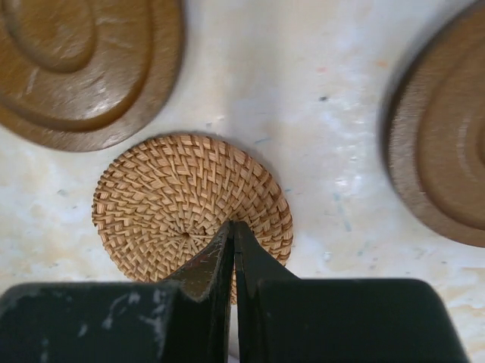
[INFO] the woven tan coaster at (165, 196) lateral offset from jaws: Left by 3 cm
